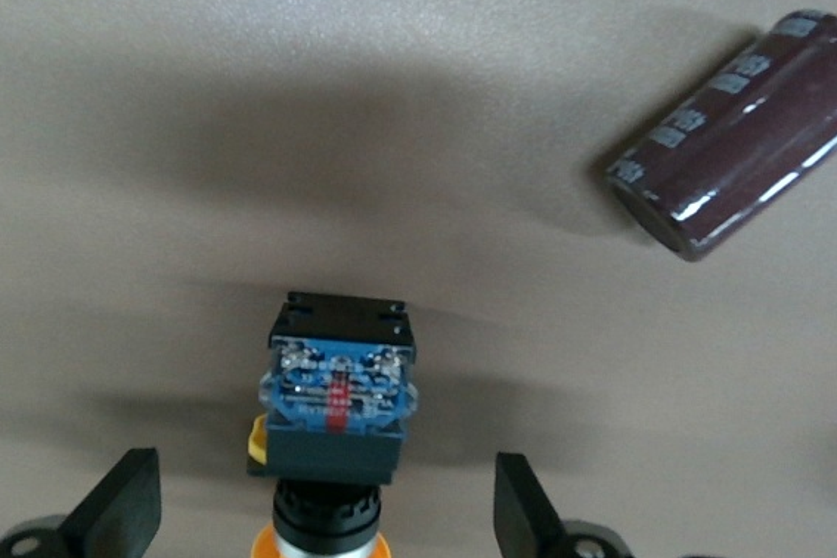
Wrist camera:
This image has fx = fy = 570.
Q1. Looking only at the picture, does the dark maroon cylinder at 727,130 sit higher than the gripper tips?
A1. Yes.

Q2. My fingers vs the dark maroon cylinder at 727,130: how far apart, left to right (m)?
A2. 0.087 m right or so.

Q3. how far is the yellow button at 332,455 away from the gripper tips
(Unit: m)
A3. approx 0.028 m

